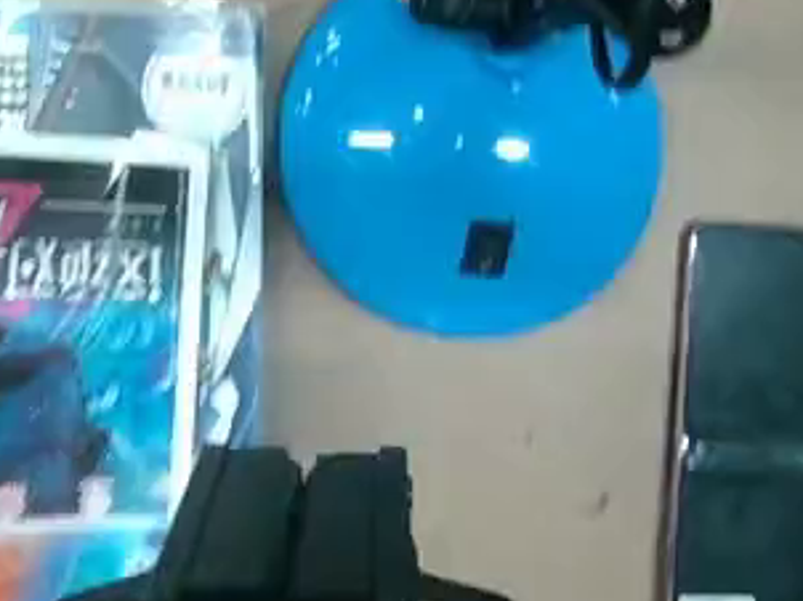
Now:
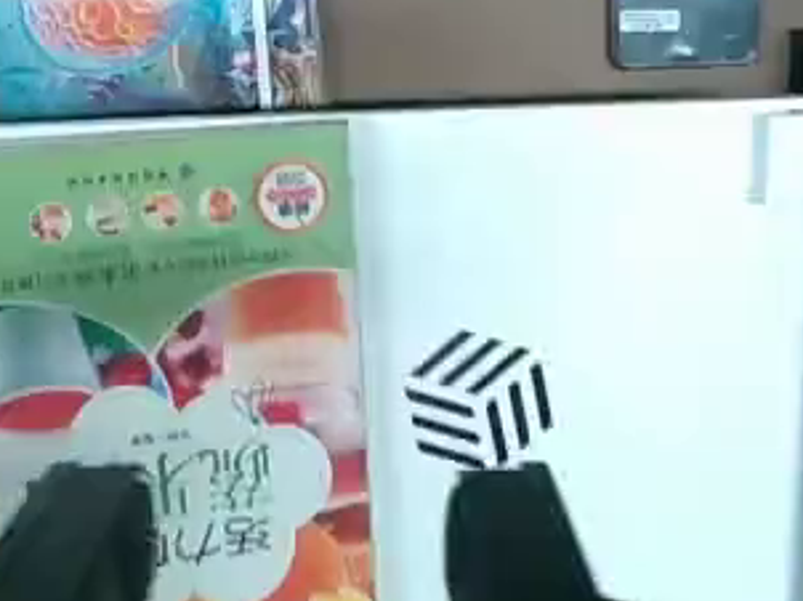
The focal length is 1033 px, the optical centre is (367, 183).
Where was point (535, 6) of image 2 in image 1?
[564, 580]
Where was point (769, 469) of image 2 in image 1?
out of view
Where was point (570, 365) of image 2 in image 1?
out of view
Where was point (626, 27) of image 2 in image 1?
out of view
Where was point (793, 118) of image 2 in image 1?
out of view
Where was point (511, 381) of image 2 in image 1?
out of view
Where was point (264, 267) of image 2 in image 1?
out of view
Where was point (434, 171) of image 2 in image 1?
out of view
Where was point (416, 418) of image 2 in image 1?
out of view
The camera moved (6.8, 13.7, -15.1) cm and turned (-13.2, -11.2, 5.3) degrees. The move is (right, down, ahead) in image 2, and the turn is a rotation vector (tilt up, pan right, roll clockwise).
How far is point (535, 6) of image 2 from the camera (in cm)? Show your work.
In image 1: (564, 580)
Lens distortion: small
With the camera's turn undone = (564, 580) rotated by (13.2, 11.2, -5.3) degrees = (792, 311)
Disparity in y = 311 - 6 = 305 px
Pixels from centre = 311 - 183 = 128 px
Depth = (focal length · move down - pixels from centre · move ahead) / disparity = (1033 · 13.7 - 128 · (-15.1)) / 305 = (14152.1 - (-1932.8)) / 305 = 16084.9 / 305 = 52.7 cm
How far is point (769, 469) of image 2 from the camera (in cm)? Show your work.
In image 1: out of view, so can't triangulate
Depth by eye ≈ 45.1 cm
